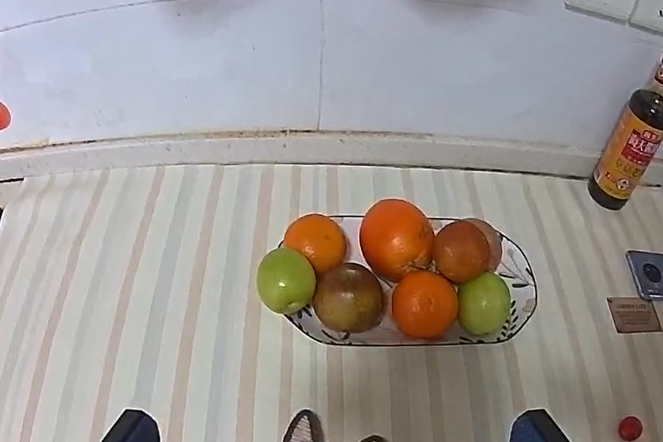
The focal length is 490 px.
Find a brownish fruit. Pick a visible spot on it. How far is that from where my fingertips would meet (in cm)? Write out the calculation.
Where the fingertips would meet: pixel (331, 404), depth ≈ 13.1 cm
Brownish fruit: pixel (348, 302), depth ≈ 42.6 cm
Forward = object depth - fingertip depth = 42.6 - 13.1 = 29.5 cm
Right of the fingertips ≈ 1.5 cm
Down from the fingertips ≈ -1.3 cm
Distance = sqrt(forward^2 + right^2 + down^2) = sqrt(29.5^2 + 1.5^2 + (-1.3)^2) = 29.6 cm
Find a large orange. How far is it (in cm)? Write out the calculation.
Pixel: (397, 235)
Opposite edges: (379, 200), (410, 271)
Apparent size = sqrt((410 - 379)^2 + (271 - 200)^2) = 77 px
Real size ≈ 7.8 cm
Distance from the camera = focal length * real size / apparent size = 490 * 7.8 / 77 = 49.6 cm
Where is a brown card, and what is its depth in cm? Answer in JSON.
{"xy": [634, 316], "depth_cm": 49.5}
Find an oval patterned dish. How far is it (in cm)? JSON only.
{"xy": [528, 302], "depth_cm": 47.2}
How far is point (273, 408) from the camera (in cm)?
42.5
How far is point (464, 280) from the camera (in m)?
0.44
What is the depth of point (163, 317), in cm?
47.3
